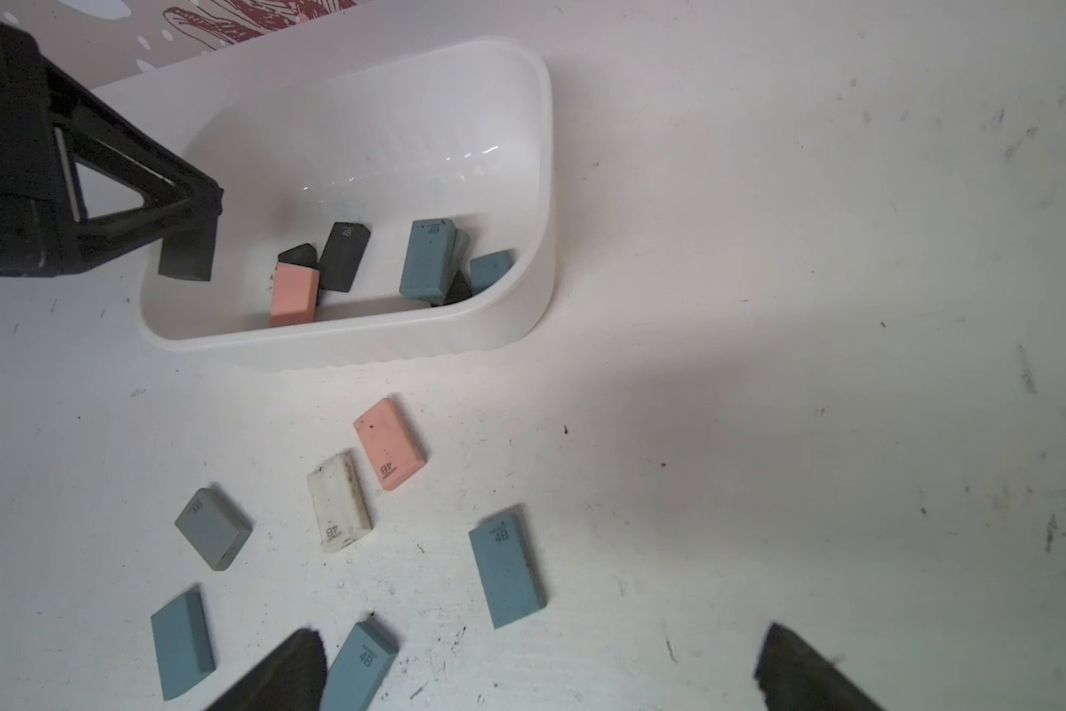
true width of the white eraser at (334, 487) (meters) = 0.028
